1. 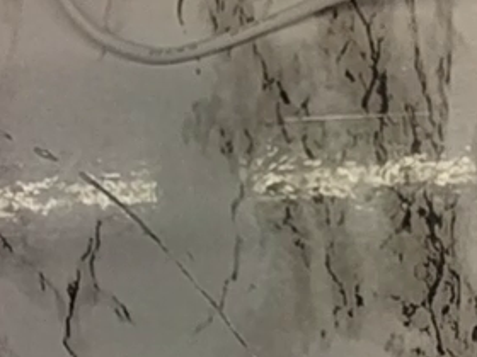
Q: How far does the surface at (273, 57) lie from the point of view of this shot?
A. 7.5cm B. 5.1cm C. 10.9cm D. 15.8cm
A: C. 10.9cm
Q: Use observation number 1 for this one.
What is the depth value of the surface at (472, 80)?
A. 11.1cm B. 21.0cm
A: A. 11.1cm
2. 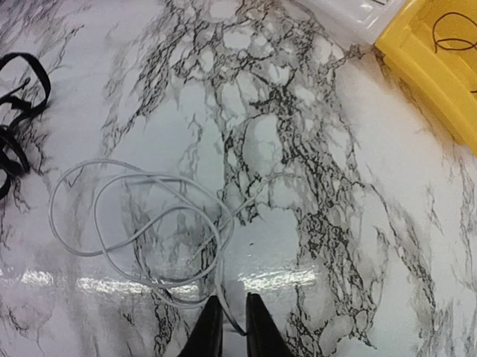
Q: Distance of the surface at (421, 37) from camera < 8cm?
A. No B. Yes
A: A. No
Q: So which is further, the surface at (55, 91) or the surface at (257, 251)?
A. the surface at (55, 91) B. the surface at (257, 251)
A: A. the surface at (55, 91)
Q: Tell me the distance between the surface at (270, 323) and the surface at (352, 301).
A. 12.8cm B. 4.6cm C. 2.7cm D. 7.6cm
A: D. 7.6cm
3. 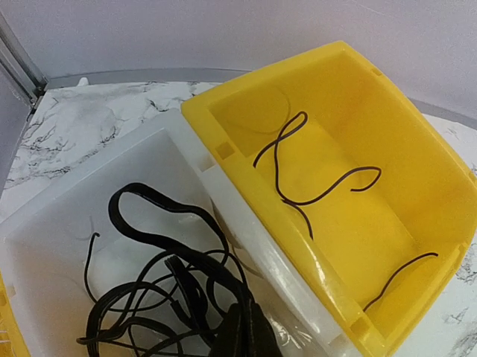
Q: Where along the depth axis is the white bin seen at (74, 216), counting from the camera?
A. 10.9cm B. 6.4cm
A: A. 10.9cm
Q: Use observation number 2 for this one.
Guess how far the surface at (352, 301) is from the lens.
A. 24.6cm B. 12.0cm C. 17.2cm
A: B. 12.0cm
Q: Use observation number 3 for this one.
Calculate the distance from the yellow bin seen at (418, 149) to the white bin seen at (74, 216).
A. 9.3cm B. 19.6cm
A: B. 19.6cm
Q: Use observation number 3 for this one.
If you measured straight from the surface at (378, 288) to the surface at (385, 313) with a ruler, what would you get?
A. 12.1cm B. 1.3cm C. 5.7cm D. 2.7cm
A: D. 2.7cm
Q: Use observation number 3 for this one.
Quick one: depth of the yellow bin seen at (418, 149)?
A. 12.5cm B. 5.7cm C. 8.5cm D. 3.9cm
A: A. 12.5cm
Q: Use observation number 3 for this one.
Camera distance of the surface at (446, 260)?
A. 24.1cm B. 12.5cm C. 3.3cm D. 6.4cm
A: B. 12.5cm
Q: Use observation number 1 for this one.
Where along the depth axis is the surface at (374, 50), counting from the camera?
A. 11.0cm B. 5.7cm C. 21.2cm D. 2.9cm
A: A. 11.0cm
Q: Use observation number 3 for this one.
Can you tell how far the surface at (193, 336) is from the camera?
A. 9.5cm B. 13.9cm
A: B. 13.9cm
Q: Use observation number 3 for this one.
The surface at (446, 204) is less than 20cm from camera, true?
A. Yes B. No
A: A. Yes
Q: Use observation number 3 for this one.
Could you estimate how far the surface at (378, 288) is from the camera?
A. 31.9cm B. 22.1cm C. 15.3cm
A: C. 15.3cm
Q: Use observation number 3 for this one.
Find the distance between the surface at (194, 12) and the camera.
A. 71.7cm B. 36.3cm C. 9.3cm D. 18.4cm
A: D. 18.4cm
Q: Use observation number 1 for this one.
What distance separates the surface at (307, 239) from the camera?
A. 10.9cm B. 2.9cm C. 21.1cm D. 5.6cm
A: A. 10.9cm
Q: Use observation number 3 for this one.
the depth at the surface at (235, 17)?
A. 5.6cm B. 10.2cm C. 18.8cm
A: C. 18.8cm
